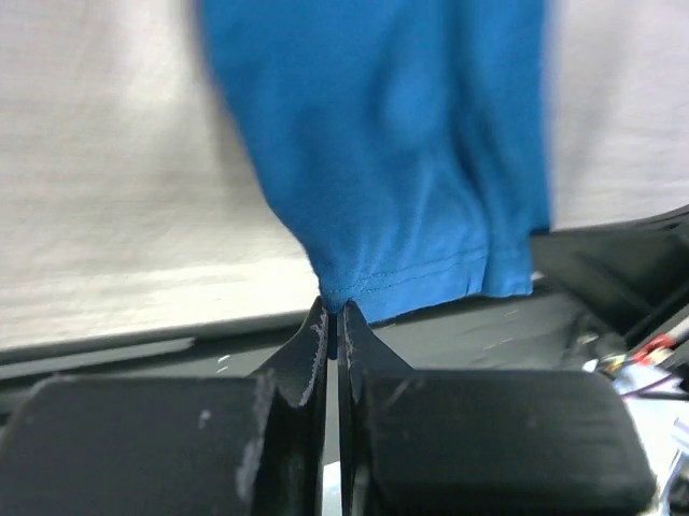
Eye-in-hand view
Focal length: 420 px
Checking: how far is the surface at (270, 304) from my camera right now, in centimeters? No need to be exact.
Roughly 23 cm from the viewpoint.
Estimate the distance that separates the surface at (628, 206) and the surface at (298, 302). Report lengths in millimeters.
I'd say 316 mm.
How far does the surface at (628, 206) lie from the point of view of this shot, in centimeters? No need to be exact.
Roughly 37 cm.
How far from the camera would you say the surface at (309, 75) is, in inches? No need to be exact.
Looks like 7 in.
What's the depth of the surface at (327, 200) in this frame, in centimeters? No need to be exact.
The camera is 20 cm from the surface at (327, 200).
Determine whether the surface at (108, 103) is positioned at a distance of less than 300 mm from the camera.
Yes
